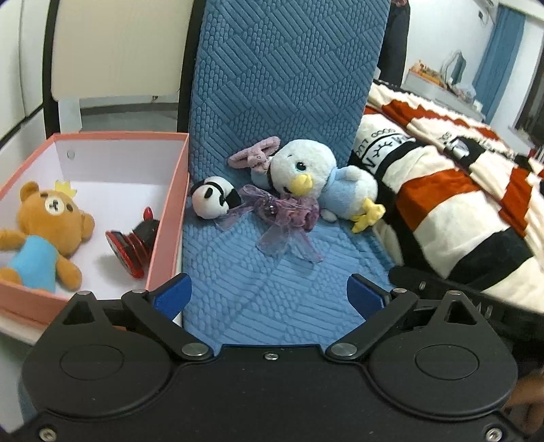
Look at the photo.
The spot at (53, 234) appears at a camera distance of 10.9 inches.
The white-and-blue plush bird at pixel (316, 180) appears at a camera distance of 19.2 inches.
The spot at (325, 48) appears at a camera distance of 17.0 inches.
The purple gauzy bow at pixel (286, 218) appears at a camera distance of 17.4 inches.
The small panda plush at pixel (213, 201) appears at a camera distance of 17.1 inches.
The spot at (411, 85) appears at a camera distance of 83.0 inches.
